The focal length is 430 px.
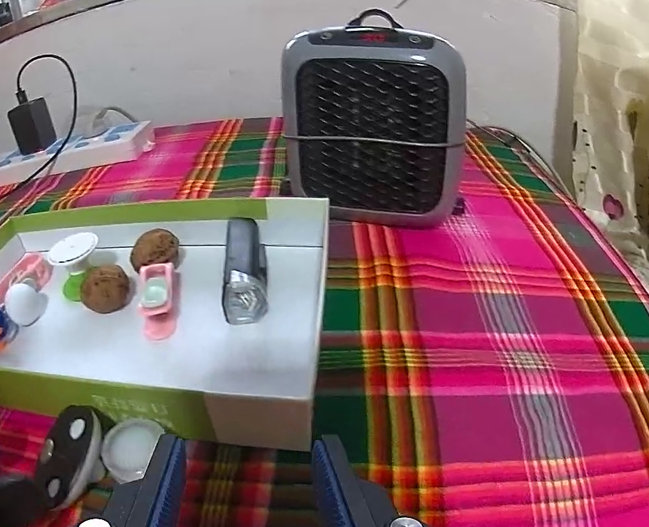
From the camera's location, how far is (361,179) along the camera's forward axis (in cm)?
27.2

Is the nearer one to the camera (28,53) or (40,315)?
(40,315)

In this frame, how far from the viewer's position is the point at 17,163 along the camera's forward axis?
422 mm

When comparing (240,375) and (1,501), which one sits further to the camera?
(240,375)

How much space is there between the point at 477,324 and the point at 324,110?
0.499 feet

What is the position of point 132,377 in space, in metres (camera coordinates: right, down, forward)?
(-0.092, 0.054, 0.187)

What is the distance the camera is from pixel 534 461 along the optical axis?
0.154 m

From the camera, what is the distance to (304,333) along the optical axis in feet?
0.699

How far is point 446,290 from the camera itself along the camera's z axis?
0.801 ft

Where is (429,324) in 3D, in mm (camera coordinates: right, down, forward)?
(56, 31, 222)

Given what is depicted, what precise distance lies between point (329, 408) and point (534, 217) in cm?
25.5

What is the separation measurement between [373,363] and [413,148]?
136 millimetres

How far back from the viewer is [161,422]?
0.500 ft

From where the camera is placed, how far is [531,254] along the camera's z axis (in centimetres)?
28.2

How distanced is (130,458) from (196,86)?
55.3cm

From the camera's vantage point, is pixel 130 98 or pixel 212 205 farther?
pixel 130 98

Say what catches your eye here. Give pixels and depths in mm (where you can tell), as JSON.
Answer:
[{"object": "grey fan heater", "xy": [374, 129], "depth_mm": 255}, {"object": "black bike light", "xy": [245, 283], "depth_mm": 205}, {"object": "small clear white jar", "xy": [131, 447]}, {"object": "black charger", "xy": [31, 126], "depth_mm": 418}, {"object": "green box", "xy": [39, 395], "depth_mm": 152}]

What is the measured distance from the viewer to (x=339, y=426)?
16.9 centimetres
